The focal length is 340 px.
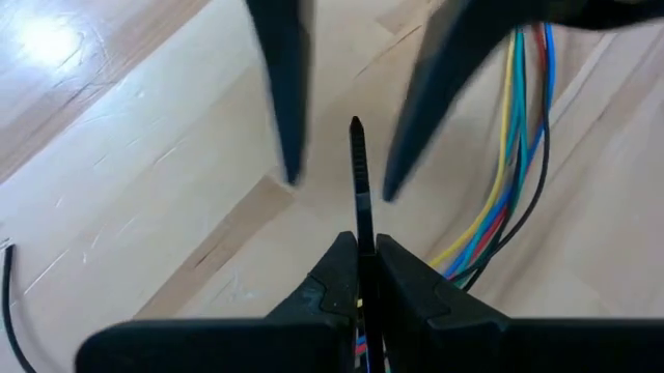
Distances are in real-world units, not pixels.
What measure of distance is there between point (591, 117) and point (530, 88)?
0.038m

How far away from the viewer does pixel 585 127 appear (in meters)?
0.187

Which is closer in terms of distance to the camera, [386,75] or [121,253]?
[121,253]

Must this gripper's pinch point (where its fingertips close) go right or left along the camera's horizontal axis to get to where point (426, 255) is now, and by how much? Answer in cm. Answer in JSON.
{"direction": "right", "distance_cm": 3.6}

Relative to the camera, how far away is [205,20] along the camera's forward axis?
188 mm

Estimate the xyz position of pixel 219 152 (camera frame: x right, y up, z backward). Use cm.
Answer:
(-5.9, 1.9, -17.2)

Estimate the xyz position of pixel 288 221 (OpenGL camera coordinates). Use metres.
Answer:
(-0.023, -0.015, -0.167)

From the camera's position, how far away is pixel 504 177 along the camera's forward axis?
0.178m

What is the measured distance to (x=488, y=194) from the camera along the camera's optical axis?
6.93 inches

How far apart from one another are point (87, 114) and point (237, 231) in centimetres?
10.0

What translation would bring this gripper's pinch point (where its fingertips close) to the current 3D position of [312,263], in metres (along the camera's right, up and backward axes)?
(-0.021, -0.017, -0.054)

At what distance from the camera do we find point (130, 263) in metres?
0.158

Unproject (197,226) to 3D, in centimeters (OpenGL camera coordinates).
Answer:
(-6.7, -1.8, -16.4)

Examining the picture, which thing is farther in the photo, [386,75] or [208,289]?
[386,75]

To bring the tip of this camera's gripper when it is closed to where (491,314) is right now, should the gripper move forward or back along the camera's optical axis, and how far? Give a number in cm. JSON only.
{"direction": "back", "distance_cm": 5.1}

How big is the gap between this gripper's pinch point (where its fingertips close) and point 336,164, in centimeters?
7.3

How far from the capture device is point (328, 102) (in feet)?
0.595

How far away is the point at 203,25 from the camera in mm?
187

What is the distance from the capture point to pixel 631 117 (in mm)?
190

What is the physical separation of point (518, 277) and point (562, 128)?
0.287 ft

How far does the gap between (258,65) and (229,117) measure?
0.111 feet

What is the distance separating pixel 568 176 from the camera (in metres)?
0.181

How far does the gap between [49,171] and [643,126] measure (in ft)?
1.048

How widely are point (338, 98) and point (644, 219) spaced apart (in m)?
0.176
